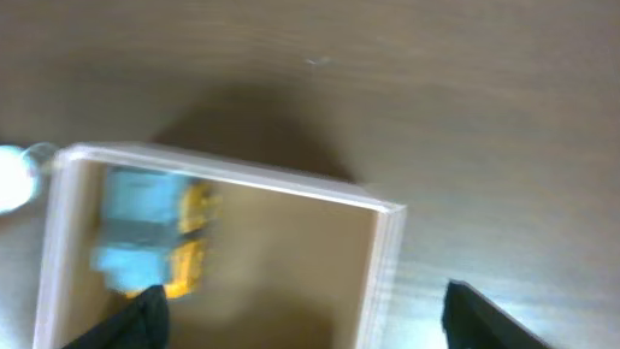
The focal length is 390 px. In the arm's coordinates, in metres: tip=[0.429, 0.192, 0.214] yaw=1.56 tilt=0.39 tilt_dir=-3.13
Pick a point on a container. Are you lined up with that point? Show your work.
Container: at (279, 320)
Going straight down, the gripper lands at: (299, 196)
Gap right in the picture ≈ -0.016 m
Gap up in the picture ≈ -0.104 m
Picture right, in the arm's axes = (cos(yaw), sin(yaw)) = (cos(1.56), sin(1.56)) = (0.011, 1.000)
Picture up, in the arm's axes = (-sin(yaw), cos(yaw)) = (-1.000, 0.011)
Move = gap right · picture right + gap up · picture up = -0.016 · (0.011, 1.000) + (-0.104) · (-1.000, 0.011) = (0.104, -0.017) m
New position = tip + move = (0.429, 0.192) + (0.104, -0.017) = (0.533, 0.175) m
Length of the move = √(0.104² + (-0.017)²) = 0.105 m
Lined up (within 0.02 m)? 0.105 ≥ 0.02, so no
